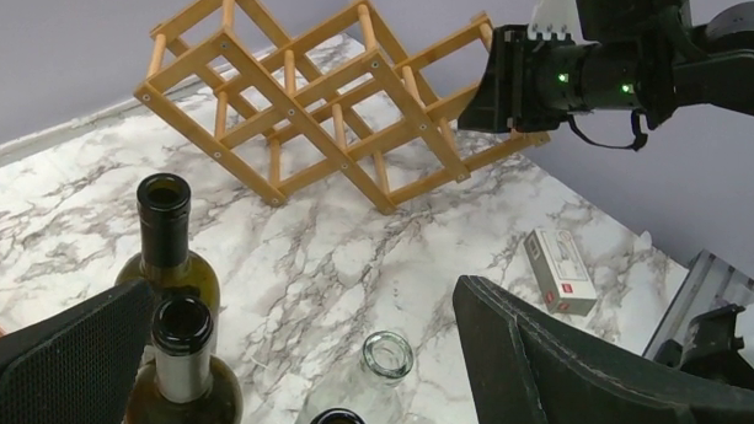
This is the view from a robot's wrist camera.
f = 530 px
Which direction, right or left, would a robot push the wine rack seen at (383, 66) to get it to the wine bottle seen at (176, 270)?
left
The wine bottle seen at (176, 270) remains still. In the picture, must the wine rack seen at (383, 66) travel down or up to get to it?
down
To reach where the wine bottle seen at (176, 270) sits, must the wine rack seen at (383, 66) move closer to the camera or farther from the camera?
closer
